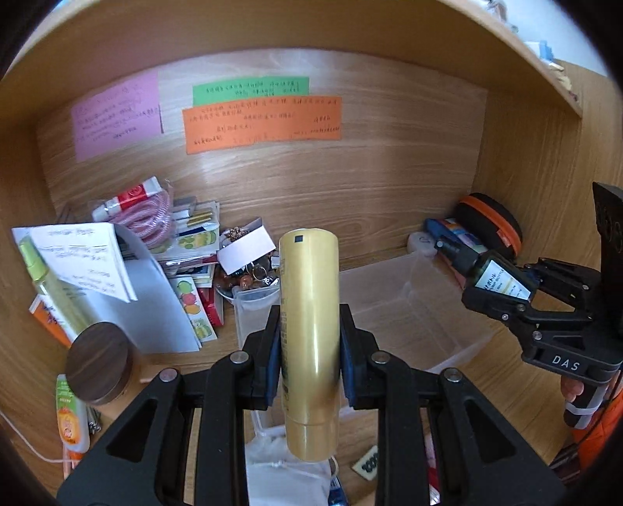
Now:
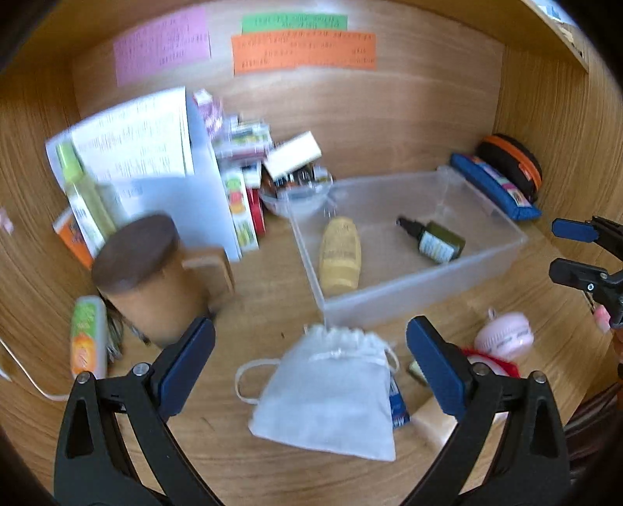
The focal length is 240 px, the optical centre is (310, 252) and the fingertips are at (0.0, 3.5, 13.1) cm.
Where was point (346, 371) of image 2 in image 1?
[285, 479]
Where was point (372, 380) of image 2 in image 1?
[308, 486]
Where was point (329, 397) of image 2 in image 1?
[269, 496]
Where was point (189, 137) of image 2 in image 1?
[125, 267]
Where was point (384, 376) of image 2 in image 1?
[321, 483]
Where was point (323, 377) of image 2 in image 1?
[264, 482]
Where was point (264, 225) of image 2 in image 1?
[221, 318]
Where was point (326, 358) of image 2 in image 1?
[268, 466]
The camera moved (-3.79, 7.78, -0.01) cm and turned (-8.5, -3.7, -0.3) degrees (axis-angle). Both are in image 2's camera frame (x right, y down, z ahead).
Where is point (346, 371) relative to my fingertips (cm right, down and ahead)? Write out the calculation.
Same point in image 1: (285, 479)
Lens distortion: too large to triangulate
Estimated depth ≈ 15.5 cm
Right of the camera ≈ 2.6 cm
Down from the camera ≈ 8.6 cm
From the fingertips = (right, down, depth) − fingertips = (2.6, 8.6, 15.5) − (0.0, 3.5, 13.1) = (2.6, 5.1, 2.4) cm
Would closing now pinch that exact spot? no
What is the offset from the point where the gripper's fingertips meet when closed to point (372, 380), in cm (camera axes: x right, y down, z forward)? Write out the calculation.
Same point in image 1: (308, 486)
Lens distortion: too large to triangulate
Estimated depth ≈ 15.2 cm
Right of the camera ≈ 4.5 cm
Down from the camera ≈ 9.3 cm
From the fingertips = (right, down, depth) − fingertips = (4.5, 9.3, 15.2) − (0.0, 3.5, 13.1) = (4.5, 5.8, 2.1) cm
Would closing now pinch that exact spot? no
